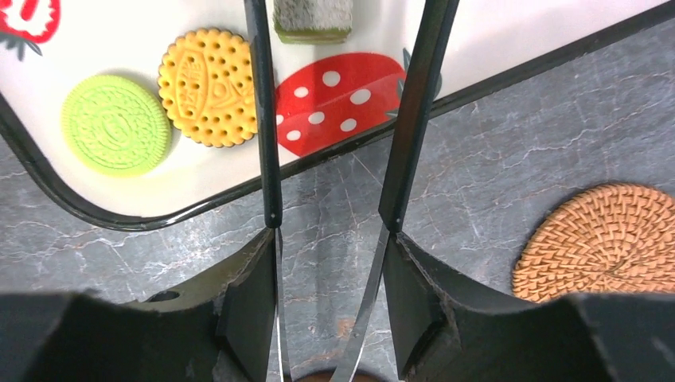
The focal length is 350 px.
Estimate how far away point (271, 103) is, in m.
0.12
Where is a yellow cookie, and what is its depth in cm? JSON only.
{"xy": [204, 81], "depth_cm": 14.5}
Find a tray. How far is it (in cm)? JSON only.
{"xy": [113, 37], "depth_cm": 14.4}
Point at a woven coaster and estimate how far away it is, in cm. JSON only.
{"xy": [601, 246], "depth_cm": 18.2}
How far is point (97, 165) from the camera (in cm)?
15.1
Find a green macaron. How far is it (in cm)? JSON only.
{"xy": [115, 127], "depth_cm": 14.8}
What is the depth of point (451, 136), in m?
0.17
